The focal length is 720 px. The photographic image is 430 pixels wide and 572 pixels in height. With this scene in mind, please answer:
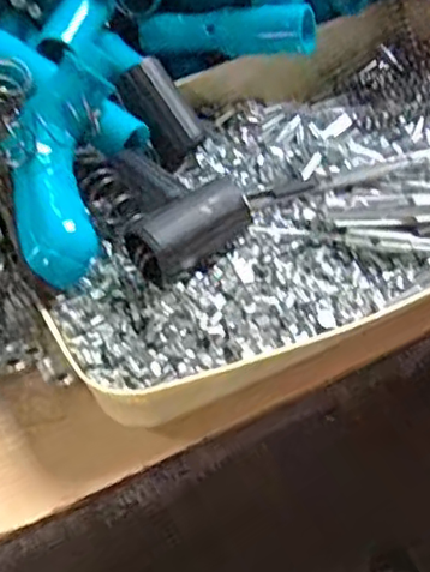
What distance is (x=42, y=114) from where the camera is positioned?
42.6 centimetres

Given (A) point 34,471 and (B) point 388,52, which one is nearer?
(A) point 34,471

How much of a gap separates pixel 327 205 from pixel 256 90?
14.5 centimetres

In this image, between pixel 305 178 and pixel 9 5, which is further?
pixel 9 5

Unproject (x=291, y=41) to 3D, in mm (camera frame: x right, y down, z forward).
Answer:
(48, -155, 457)

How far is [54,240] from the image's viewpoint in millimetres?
382

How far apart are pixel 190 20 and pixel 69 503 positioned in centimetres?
31.3

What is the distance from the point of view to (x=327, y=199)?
421 millimetres

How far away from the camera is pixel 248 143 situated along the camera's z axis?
483 mm

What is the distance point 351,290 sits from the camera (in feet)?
1.259

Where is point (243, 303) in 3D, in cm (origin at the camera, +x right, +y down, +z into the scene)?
(1.5, 0.9, 37.4)

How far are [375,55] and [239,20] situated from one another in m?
0.118

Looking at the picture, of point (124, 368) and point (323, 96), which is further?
point (323, 96)

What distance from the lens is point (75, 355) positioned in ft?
1.201

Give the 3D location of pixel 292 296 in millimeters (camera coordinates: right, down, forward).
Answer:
(41, 6, 380)

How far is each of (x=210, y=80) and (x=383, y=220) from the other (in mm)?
179

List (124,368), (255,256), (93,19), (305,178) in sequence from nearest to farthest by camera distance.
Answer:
(124,368) → (255,256) → (305,178) → (93,19)

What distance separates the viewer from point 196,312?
0.371 metres

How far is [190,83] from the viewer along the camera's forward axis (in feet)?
1.644

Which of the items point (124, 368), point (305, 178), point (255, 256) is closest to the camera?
point (124, 368)

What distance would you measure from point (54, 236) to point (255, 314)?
112 millimetres

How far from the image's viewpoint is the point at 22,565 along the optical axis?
380 millimetres

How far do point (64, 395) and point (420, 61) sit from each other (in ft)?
1.080
